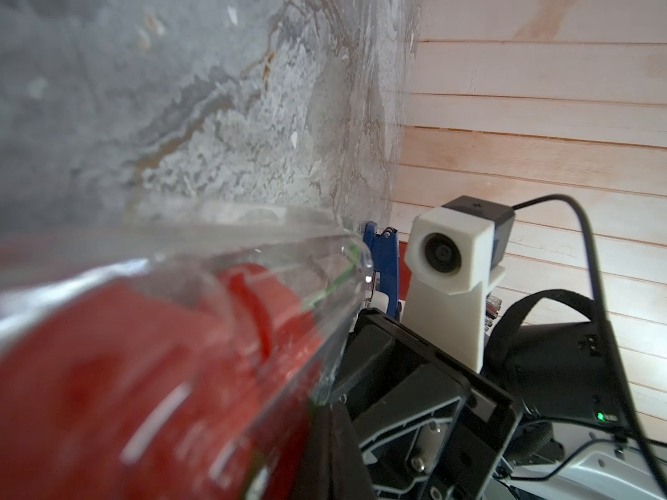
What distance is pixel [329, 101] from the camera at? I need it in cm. 14.2cm
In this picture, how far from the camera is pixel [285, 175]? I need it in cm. 11.4cm
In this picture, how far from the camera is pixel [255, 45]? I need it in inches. 3.3in
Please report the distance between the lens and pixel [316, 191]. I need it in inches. 5.8in
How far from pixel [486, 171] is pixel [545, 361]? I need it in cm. 40.5cm
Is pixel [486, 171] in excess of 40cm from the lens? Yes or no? yes
